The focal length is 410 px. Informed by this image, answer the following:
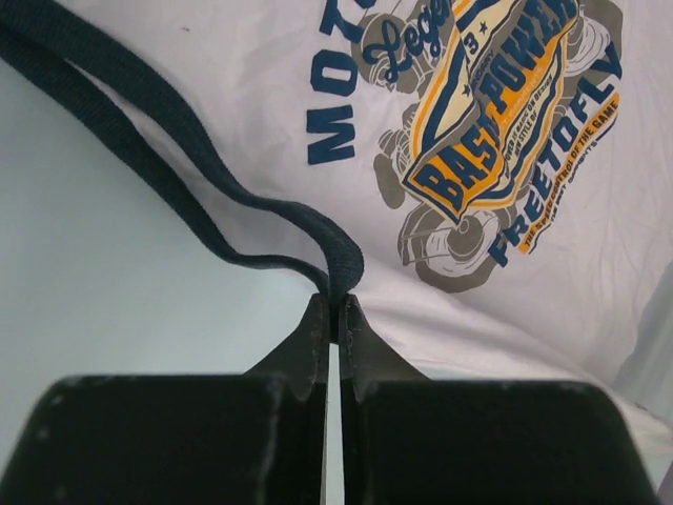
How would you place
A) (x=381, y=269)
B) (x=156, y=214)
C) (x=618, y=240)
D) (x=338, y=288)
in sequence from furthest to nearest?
(x=618, y=240) > (x=381, y=269) > (x=156, y=214) > (x=338, y=288)

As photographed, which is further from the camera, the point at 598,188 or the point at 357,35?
the point at 598,188

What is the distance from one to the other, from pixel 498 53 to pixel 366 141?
114 mm

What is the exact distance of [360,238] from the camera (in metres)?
0.234

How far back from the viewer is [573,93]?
30.2 centimetres

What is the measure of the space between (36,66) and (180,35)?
0.173 feet

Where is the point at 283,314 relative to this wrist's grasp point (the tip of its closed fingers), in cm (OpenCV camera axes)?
(-2.8, 1.3, 7.0)

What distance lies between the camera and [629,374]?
474 millimetres

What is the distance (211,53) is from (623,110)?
0.338 metres

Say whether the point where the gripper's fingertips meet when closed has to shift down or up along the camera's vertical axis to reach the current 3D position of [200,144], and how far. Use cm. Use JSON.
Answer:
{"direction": "up", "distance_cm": 6.5}

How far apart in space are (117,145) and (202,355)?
4.06 inches

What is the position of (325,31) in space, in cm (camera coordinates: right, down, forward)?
(-0.7, -10.6, 19.3)

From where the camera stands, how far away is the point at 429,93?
233 millimetres

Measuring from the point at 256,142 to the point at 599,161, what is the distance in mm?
298

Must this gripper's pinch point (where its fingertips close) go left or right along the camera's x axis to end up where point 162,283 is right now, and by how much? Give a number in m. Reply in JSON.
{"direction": "left", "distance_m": 0.078}

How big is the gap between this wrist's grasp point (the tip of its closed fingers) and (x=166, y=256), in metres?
0.084

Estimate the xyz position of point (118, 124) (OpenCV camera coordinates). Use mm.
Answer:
(-87, -51, 160)

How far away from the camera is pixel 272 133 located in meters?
0.194

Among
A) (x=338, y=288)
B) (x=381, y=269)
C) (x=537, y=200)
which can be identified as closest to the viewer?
(x=338, y=288)

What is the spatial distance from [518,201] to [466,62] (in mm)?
109

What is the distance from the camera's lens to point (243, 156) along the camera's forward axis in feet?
0.625

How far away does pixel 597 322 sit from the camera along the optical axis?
405 millimetres

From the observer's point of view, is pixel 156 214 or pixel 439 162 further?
pixel 439 162

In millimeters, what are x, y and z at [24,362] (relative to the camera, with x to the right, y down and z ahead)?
(-129, 44, 166)

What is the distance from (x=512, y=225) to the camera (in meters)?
0.302

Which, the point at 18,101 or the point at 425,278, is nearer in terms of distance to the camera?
the point at 18,101

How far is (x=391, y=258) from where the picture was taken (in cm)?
25.1
